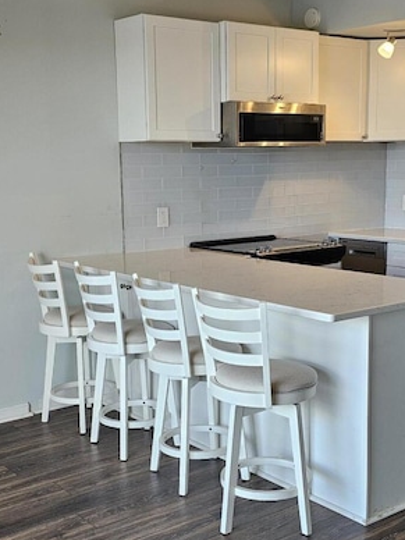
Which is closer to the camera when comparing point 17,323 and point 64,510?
point 64,510

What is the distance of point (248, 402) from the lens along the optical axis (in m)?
2.88

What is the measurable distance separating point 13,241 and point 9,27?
1206 millimetres

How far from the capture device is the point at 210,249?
508cm

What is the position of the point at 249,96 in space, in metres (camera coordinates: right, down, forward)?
(0.31, -1.14, 4.98)

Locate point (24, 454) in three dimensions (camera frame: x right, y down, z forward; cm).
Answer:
(-94, 97, 395)

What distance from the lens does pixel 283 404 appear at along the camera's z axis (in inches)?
113

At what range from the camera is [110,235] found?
4.84 meters

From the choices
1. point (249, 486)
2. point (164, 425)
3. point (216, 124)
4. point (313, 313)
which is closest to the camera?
point (313, 313)

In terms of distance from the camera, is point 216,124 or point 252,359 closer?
point 252,359

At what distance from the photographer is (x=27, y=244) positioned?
449cm

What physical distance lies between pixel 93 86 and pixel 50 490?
245 cm

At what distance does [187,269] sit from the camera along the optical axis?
4.06 m

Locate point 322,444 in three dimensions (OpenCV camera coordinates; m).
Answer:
(0.52, 0.76, 3.23)

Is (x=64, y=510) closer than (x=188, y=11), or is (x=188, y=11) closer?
(x=64, y=510)

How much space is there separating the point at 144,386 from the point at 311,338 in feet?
4.24

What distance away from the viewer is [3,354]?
4441 millimetres

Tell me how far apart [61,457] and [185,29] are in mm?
2669

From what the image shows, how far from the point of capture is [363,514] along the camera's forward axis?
120 inches

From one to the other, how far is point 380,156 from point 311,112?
1288 mm

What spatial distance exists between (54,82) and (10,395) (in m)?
1.87

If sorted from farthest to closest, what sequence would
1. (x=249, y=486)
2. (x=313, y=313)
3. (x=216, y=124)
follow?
(x=216, y=124) > (x=249, y=486) > (x=313, y=313)

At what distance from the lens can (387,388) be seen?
3.05 meters
